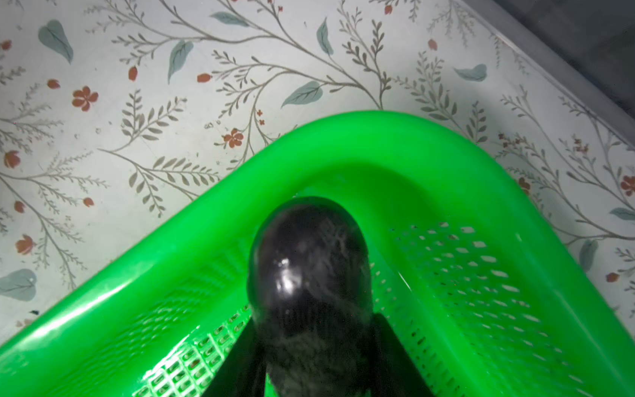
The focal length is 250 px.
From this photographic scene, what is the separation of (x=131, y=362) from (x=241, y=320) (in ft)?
0.216

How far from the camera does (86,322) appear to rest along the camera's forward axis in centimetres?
8.5

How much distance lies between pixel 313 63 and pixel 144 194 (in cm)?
15.1

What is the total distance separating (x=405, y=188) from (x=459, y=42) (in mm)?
160

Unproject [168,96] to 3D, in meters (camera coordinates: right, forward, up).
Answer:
(-0.108, 0.181, 0.070)

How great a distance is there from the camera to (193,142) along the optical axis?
182 millimetres

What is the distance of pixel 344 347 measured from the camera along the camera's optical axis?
7.2 cm

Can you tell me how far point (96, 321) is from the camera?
0.086 metres

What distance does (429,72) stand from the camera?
0.192 m

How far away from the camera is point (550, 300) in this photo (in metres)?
0.097

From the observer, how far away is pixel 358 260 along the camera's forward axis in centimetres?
7.3

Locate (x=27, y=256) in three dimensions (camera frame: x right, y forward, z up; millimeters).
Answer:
(-195, 174, -36)

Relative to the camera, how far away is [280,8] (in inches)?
7.36

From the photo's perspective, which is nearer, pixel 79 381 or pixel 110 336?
pixel 110 336

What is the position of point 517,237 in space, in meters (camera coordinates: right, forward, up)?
(0.074, 0.093, -0.013)

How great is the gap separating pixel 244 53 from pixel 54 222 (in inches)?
6.75

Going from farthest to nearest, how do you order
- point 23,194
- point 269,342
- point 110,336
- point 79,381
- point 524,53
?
1. point 524,53
2. point 23,194
3. point 79,381
4. point 110,336
5. point 269,342

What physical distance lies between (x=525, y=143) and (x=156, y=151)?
27.9cm

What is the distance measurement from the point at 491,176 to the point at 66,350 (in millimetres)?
154

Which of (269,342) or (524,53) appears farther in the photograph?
(524,53)

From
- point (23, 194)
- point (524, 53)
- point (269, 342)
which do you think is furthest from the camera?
point (524, 53)

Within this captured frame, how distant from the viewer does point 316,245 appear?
6.8 cm

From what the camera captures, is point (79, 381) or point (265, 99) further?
point (265, 99)
